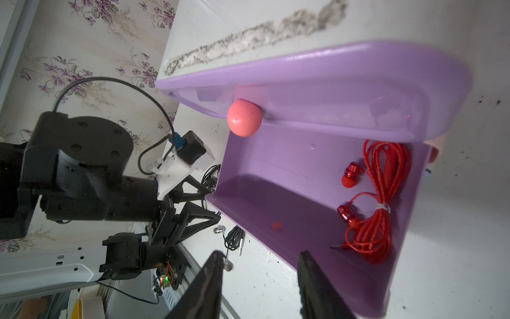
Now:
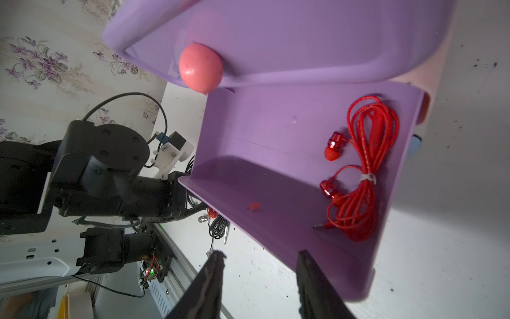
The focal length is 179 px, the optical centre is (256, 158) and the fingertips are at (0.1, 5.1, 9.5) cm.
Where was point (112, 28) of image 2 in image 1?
[167, 80]
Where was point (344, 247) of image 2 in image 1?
[361, 268]
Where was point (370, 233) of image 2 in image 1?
[386, 256]
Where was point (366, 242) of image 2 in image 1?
[382, 264]
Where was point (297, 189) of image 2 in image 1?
[315, 211]
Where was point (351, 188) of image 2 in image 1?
[367, 214]
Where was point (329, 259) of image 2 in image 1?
[349, 279]
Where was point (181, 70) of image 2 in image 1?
[229, 119]
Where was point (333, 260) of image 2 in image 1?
[352, 280]
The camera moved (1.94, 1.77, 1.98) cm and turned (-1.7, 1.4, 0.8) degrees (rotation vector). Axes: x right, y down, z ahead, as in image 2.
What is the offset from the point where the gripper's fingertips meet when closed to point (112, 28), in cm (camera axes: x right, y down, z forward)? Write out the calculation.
In image 1: (167, 80)
Lens distortion: small
Corrected for the turn = (167, 80) rotated by (1.7, -1.4, -0.8) degrees = (159, 74)
Disparity in x = 159 - 112 = 47 px
Pixels from centre = 159 - 256 = -97 px
Depth = (focal length * move right - pixels from centre * move ahead) / disparity = (179 * 1.94 - (-97) * 1.98) / 47 = (347.26 - (-192.06)) / 47 = 539.32 / 47 = 11.5 cm
Right of the camera ~ -9.3 cm
Down from the camera ~ -7.8 cm
From the fingertips = (right, down, depth) - fingertips = (-9.3, -7.8, 11.5) - (0.1, 5.1, 9.5) = (-9.4, -12.9, 2.0) cm
Would the fingertips close on that exact spot? no
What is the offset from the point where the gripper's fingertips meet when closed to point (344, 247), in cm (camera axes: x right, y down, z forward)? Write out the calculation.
In image 1: (361, 268)
Lens distortion: small
Corrected for the turn = (361, 268) rotated by (1.7, -1.4, -0.8) degrees = (355, 258)
Disparity in x = 355 - 344 = 11 px
Pixels from centre = 355 - 256 = 99 px
Depth = (focal length * move right - pixels from centre * move ahead) / disparity = (179 * 1.94 - 99 * 1.98) / 11 = (347.26 - 196.02) / 11 = 151.24 / 11 = 13.7 cm
Right of the camera ~ 6.7 cm
Down from the camera ~ 6.3 cm
From the fingertips = (right, down, depth) - fingertips = (6.7, 6.3, 13.7) - (0.1, 5.1, 9.5) = (6.6, 1.2, 4.2) cm
Would the fingertips close on that exact spot? no
